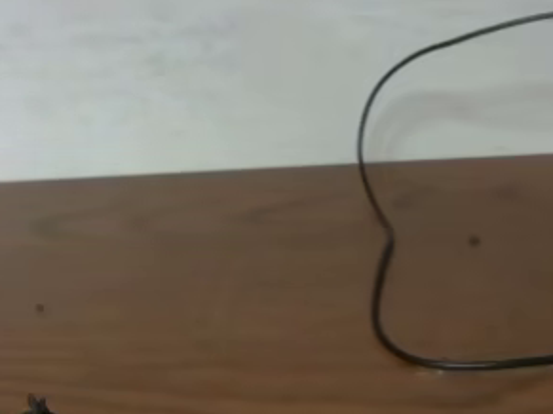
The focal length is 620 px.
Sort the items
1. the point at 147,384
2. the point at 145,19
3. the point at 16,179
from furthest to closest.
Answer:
1. the point at 16,179
2. the point at 145,19
3. the point at 147,384

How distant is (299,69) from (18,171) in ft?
1.074

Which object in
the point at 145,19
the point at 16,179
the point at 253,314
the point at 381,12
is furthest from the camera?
the point at 16,179

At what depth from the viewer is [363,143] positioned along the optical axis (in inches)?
24.09

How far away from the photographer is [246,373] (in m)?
0.370

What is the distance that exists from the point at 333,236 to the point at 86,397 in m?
0.218

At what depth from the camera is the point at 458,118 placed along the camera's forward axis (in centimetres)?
58.3

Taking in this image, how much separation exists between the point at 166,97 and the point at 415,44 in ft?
0.811

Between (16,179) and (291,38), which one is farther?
(16,179)

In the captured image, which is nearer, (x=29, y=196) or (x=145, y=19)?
(x=145, y=19)

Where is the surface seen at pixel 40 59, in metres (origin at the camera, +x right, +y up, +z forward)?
(-0.224, 0.142, 0.637)

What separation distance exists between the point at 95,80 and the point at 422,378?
1.474 feet

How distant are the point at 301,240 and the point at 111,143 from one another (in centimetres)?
26.6

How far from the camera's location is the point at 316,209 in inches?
21.32

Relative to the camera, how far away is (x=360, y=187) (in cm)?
56.8

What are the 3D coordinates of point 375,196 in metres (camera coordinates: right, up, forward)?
(0.090, 0.009, 0.548)

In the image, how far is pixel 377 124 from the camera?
23.68 inches

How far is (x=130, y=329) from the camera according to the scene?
42.7cm

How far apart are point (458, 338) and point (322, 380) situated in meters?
0.088

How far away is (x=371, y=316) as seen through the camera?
39.6cm

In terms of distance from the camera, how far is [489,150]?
1.942ft

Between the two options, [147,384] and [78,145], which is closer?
[147,384]

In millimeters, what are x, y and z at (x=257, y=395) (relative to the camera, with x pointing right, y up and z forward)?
(-10, -108, 350)
